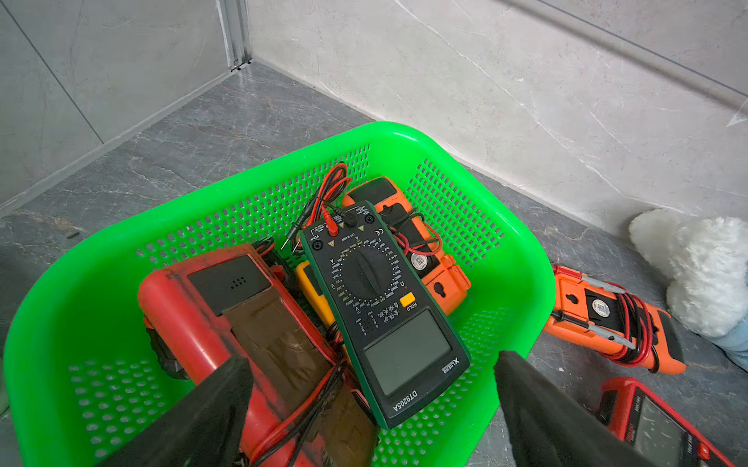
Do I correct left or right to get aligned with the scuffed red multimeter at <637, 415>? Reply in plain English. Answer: Relative to the end effector, the scuffed red multimeter at <637, 415> falls on the right.
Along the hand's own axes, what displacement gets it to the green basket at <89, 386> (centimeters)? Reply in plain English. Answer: For the tool tip to get to the green basket, move it 17.4 centimeters left, 6.8 centimeters down and 3.8 centimeters forward.
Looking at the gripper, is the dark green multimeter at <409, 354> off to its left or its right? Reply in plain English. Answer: The side of the gripper that the dark green multimeter at <409, 354> is on is the right.
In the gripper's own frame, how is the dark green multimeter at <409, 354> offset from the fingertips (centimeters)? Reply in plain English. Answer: In gripper coordinates, the offset from the fingertips to the dark green multimeter at <409, 354> is 2.8 centimeters right, 9.2 centimeters down and 7.8 centimeters forward.
